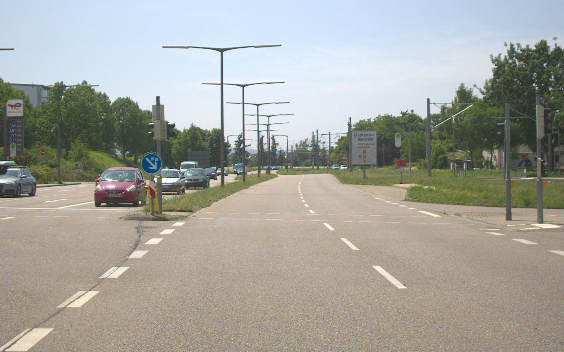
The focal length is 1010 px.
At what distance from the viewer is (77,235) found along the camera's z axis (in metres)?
21.8

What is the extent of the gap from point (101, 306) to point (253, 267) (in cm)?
468

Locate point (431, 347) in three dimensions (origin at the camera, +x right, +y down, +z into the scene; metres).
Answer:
(1.29, 1.48, 8.56)

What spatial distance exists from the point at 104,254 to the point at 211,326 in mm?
8144

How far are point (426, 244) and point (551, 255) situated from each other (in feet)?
9.60

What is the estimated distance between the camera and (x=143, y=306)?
11018mm

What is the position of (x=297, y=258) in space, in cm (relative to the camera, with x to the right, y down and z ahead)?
(29, 143, 1674)

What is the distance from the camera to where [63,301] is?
449 inches

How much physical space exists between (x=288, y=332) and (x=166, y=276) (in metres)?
5.05

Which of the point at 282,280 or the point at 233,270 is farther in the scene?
the point at 233,270

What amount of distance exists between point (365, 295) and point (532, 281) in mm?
2928

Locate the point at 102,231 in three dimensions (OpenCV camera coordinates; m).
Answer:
(-4.07, 1.35, 23.10)

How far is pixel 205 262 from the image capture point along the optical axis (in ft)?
52.8

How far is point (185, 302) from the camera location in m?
11.3

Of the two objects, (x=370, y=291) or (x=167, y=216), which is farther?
(x=167, y=216)

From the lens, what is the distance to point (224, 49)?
62.5m

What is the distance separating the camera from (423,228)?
25451 mm

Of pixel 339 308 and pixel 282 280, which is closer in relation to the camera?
pixel 339 308

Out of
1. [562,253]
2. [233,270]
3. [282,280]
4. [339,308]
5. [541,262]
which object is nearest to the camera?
[339,308]

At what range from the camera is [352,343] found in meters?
8.83

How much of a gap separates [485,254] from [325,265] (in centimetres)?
360

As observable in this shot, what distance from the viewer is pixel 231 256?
17293mm

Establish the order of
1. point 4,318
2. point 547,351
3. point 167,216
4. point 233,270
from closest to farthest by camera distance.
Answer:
point 547,351
point 4,318
point 233,270
point 167,216
